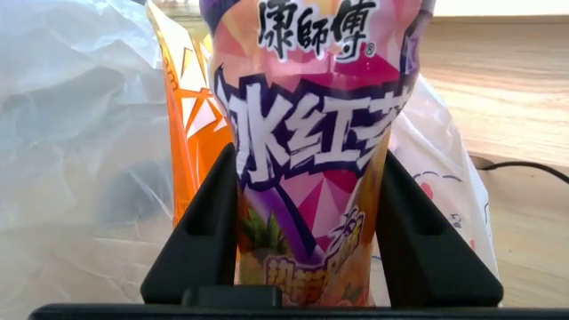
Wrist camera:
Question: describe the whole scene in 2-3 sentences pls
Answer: A black two-sided gripper is holding a drink with a pink and purple label in the middle of the view. Behind it are a translucent plastic bag on the left, an orange packet and a whitish bag with pink marks. The surface is light wood, with a thin black cable on the right.

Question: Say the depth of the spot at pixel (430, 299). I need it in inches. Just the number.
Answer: 2.7

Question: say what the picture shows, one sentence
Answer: A black gripper holds a colourful drink with Chinese writing on its label, with plastic bags and a wooden surface behind it.

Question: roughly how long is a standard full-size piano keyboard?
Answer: About 1.2 m

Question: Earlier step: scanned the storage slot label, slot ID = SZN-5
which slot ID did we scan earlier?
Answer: SZN-5

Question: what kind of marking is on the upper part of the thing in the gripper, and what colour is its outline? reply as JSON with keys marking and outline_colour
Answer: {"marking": "Chinese characters", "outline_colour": "black"}

